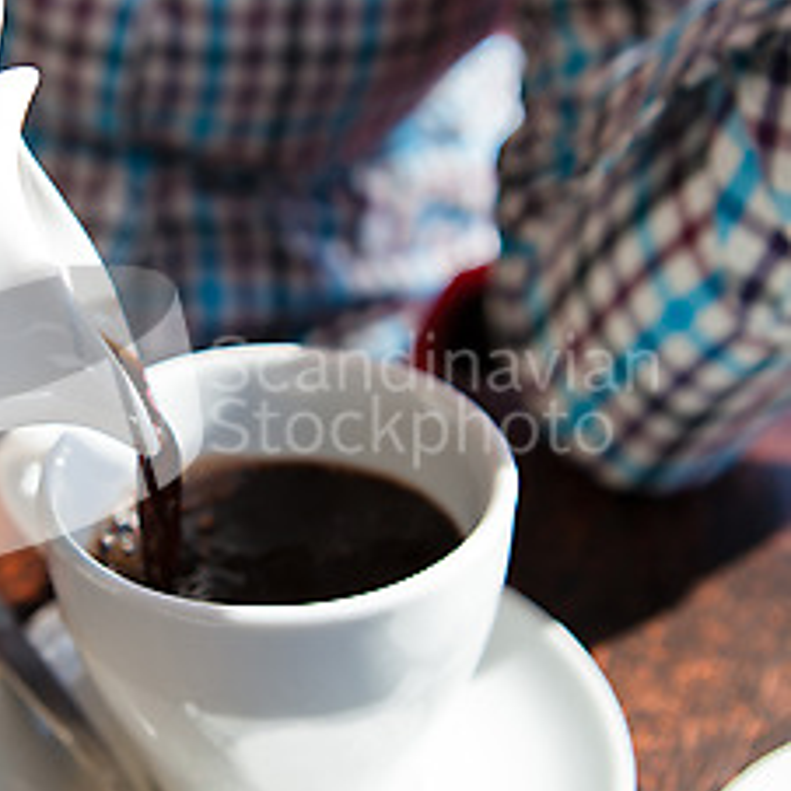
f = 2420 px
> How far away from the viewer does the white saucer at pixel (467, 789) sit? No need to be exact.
Approximately 493mm.
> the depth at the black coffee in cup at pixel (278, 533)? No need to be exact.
Approximately 506mm.
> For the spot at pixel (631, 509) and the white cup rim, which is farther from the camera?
The spot at pixel (631, 509).
